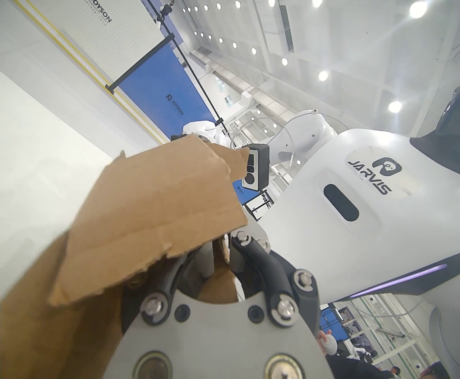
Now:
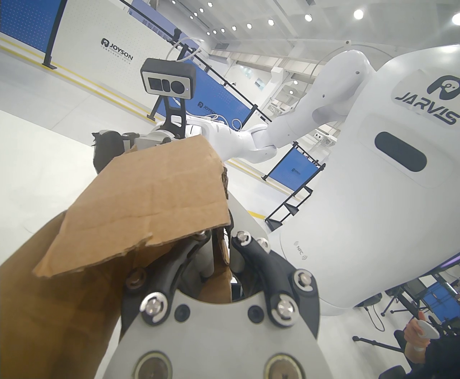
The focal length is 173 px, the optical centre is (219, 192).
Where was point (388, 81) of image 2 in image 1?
[344, 147]
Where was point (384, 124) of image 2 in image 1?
[335, 179]
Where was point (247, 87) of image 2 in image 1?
[217, 98]
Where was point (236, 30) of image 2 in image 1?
[222, 43]
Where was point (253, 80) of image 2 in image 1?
[224, 95]
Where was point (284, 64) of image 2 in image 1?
[254, 92]
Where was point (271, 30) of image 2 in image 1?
[252, 58]
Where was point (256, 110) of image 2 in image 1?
[220, 123]
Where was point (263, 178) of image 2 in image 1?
hidden
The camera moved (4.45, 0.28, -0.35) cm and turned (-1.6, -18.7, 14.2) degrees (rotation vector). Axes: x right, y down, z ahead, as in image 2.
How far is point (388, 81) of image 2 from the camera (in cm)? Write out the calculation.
Same point in image 1: (344, 147)
Lens distortion: too large to triangulate
Estimated depth ≈ 21.0 cm
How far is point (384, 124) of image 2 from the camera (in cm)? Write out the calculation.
Same point in image 1: (335, 179)
Lens distortion: too large to triangulate
Estimated depth ≈ 20.6 cm
